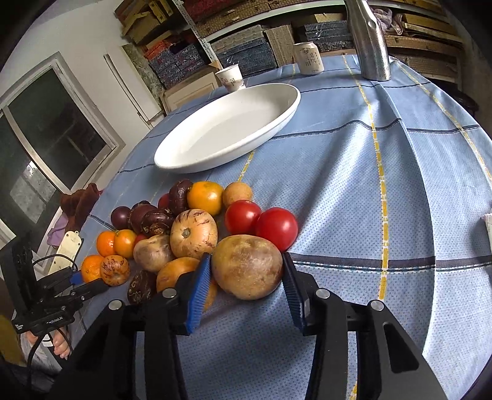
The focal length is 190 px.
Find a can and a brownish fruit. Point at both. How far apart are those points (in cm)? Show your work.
Can: at (306, 53), depth ≈ 31.6 cm
Brownish fruit: at (246, 264), depth ≈ 9.9 cm
Difference across the image ≈ 42.2 cm
Depth difference = 31.6 - 9.9 = 21.7 cm
Distance = √(difference across the image² + depth difference²) = √(42.2² + 21.7²) = 47.5 cm
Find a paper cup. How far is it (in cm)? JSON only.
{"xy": [229, 77], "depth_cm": 43.2}
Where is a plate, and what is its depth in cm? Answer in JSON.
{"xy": [229, 127], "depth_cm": 30.8}
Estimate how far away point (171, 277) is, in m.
0.119
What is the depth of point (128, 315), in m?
0.060
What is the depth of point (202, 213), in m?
0.154
